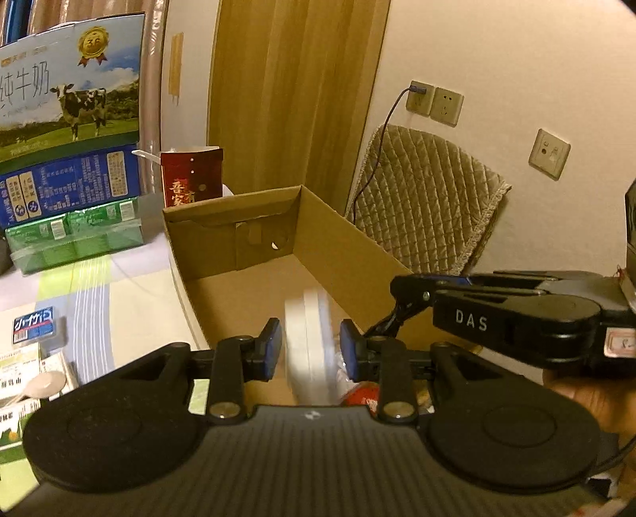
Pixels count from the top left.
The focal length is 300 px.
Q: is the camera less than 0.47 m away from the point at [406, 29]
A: no
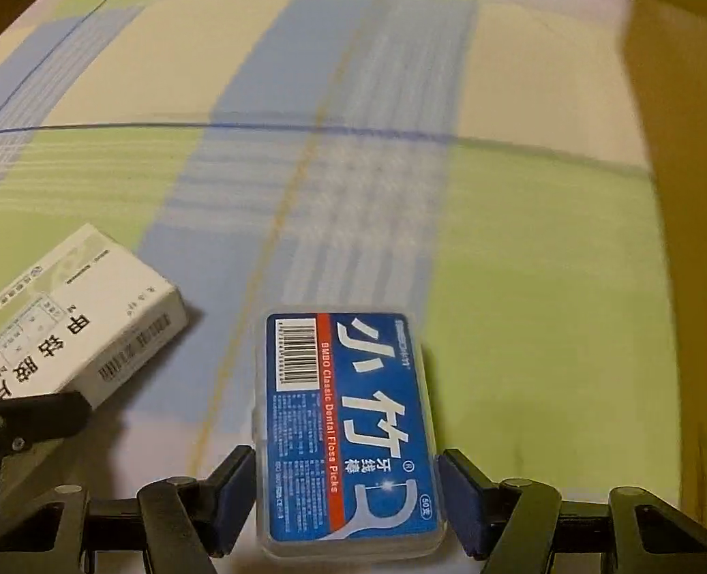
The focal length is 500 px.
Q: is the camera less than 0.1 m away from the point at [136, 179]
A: no
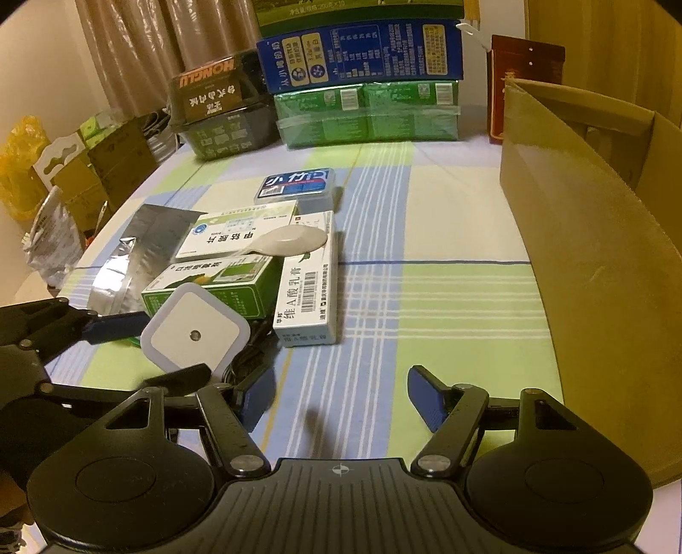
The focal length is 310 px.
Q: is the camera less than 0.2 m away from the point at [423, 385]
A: yes
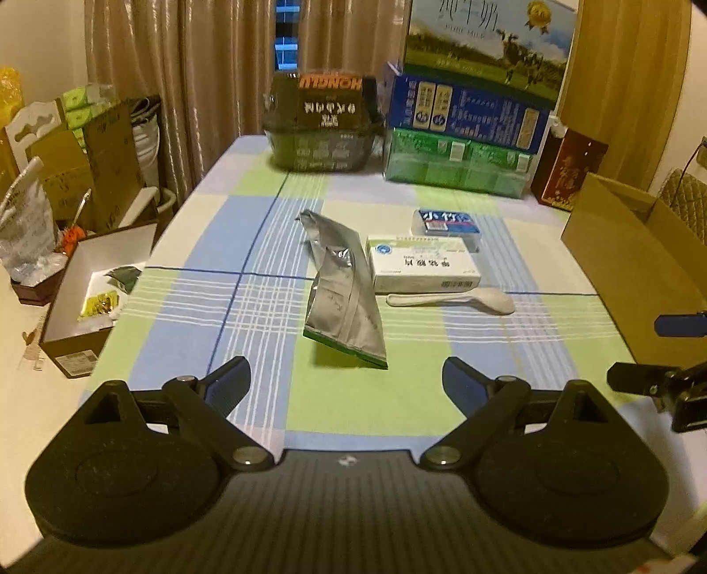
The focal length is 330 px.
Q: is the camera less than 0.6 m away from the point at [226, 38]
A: no
